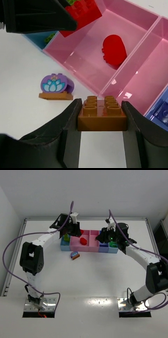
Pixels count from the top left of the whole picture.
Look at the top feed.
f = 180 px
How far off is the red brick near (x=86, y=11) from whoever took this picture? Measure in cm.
22.9 cm
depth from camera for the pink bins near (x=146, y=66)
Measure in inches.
12.8 in
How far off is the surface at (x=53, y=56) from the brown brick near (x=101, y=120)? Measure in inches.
10.8 in
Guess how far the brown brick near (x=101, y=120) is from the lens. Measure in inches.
4.3 in
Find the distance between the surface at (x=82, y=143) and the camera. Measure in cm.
34.2 cm
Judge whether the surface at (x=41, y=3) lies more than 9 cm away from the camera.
yes
